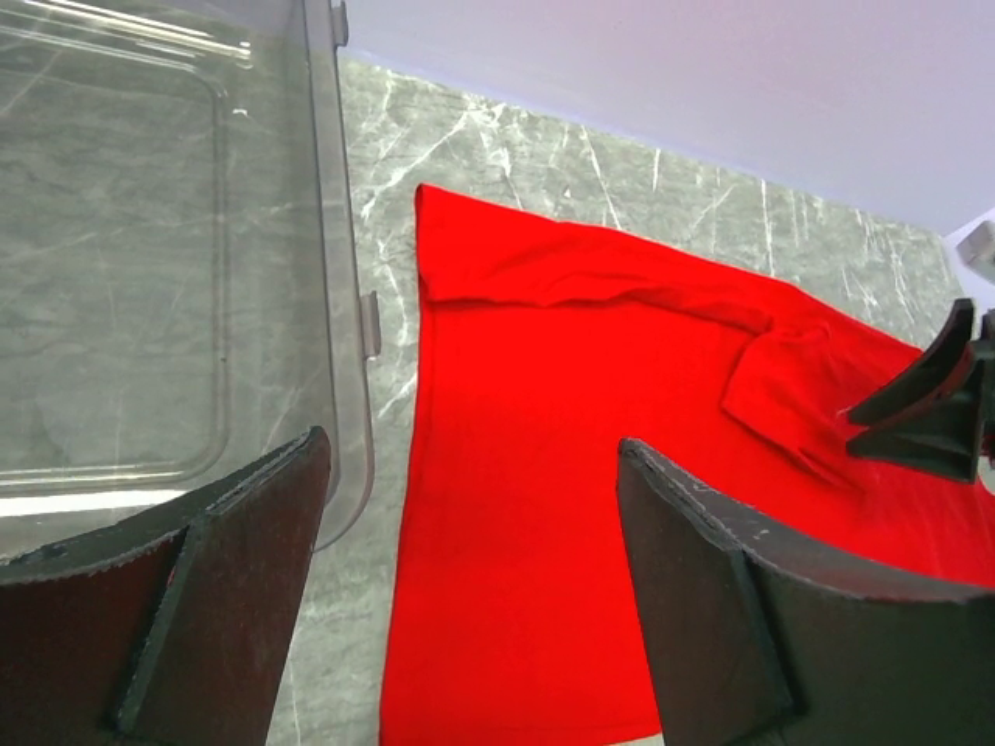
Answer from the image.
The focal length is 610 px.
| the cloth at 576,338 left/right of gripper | Right. |
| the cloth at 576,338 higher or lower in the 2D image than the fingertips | Higher. |
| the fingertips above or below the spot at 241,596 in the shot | Above. |
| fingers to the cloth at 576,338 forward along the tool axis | 244mm. |
